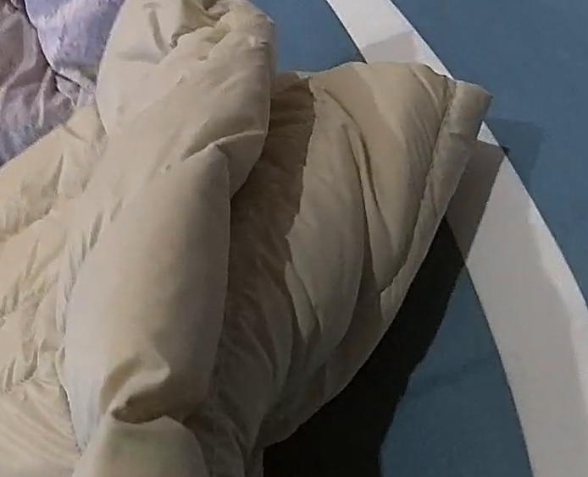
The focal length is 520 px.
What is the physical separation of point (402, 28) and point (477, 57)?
0.05 metres

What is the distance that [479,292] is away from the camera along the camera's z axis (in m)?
0.14

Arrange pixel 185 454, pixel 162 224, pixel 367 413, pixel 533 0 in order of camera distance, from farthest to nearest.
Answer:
1. pixel 533 0
2. pixel 367 413
3. pixel 162 224
4. pixel 185 454

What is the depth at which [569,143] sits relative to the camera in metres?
0.15

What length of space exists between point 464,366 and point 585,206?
0.06 m

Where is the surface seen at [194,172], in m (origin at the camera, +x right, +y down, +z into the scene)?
(-0.019, -0.013, 0.101)

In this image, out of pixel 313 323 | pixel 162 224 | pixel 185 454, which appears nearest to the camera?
pixel 185 454

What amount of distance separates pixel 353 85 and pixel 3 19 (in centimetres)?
41.7

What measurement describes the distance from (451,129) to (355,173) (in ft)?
0.13

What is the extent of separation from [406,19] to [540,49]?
7.3 centimetres

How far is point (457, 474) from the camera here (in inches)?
4.74

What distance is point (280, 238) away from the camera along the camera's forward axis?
0.12 metres

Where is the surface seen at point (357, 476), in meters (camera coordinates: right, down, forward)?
(0.020, 0.065, 0.135)

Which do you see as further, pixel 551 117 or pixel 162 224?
pixel 551 117

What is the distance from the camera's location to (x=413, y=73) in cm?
14.8

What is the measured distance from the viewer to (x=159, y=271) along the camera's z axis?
0.282 ft

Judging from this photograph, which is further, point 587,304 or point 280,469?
point 280,469

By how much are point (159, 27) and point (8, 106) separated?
331 millimetres

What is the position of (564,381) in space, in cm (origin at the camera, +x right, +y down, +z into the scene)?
(7.1, 3.2, 11.7)

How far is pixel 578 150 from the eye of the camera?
0.482 ft

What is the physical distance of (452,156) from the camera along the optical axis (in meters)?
0.14

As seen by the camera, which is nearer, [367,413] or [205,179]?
[205,179]

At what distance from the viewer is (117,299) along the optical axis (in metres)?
0.08
